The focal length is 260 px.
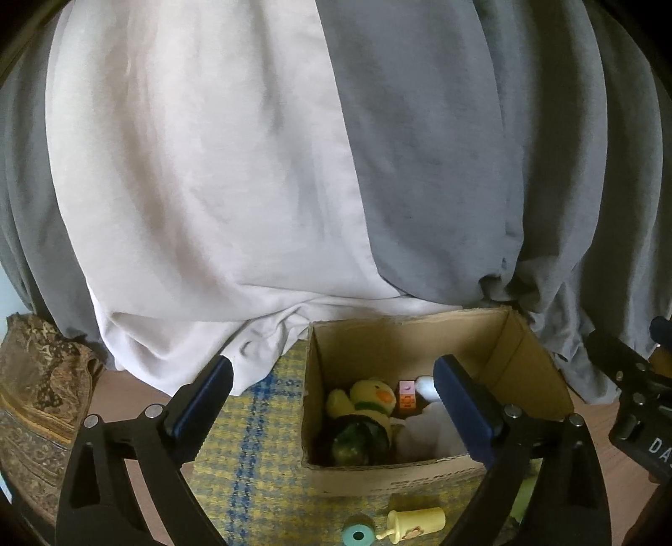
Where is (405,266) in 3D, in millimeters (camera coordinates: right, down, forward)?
(109, -28, 373)

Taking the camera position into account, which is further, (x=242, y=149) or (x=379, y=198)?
(x=379, y=198)

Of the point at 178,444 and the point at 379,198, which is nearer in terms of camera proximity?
the point at 178,444

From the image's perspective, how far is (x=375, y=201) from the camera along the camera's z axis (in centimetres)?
32.4

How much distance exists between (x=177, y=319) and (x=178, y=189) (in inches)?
6.27

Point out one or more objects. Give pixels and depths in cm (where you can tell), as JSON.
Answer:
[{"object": "patterned cushion", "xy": [33, 399]}, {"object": "teal ring", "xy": [358, 534]}, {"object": "white plush toy", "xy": [432, 428], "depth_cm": 23.3}, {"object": "cardboard box", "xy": [539, 369], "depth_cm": 18.9}, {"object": "yellow toy bottle", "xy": [416, 520]}, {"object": "yellow duck plush", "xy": [374, 394], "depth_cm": 27.6}]

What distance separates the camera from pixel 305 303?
40.8cm

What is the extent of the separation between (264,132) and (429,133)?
16.3 centimetres

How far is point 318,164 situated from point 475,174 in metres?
0.18

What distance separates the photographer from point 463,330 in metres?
0.26

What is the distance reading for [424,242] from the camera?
323mm

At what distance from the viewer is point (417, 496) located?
212 millimetres

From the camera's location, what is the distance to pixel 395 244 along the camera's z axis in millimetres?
358

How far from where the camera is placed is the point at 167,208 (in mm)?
244

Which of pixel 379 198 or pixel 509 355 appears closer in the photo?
pixel 509 355

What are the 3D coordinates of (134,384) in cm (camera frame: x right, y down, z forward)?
(-38.9, 19.6, 36.8)

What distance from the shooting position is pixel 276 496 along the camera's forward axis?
0.745 ft

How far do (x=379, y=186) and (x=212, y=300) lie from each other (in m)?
0.26
